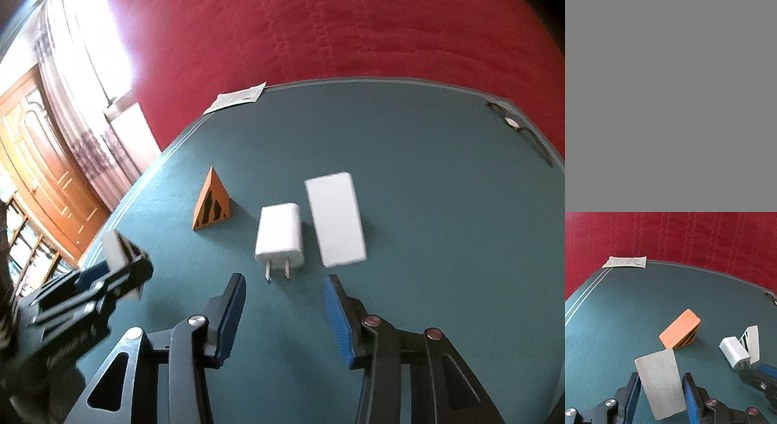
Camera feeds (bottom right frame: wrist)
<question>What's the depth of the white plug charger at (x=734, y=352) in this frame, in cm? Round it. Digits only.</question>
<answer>17</answer>
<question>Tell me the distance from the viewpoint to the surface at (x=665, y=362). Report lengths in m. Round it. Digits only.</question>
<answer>0.09</answer>
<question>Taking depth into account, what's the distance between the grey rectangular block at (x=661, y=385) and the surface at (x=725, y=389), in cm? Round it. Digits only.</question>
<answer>10</answer>
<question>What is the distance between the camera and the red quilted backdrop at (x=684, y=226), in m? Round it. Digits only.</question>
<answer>0.45</answer>
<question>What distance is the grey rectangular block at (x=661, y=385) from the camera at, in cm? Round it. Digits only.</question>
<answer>9</answer>
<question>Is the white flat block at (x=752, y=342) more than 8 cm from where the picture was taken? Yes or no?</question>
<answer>Yes</answer>
